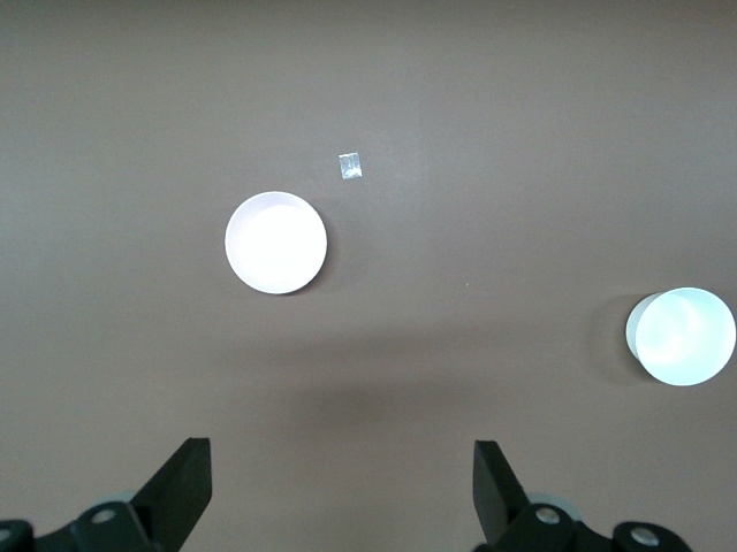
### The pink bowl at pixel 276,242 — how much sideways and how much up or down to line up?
11.0 cm to the left and 7.6 cm up.

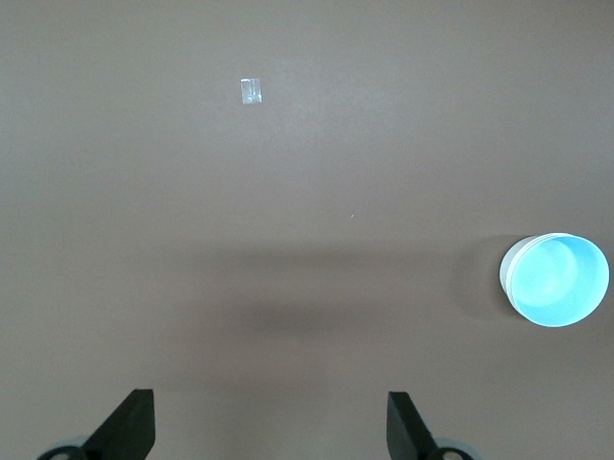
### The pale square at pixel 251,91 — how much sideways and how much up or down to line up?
4.9 cm to the left and 23.4 cm up.

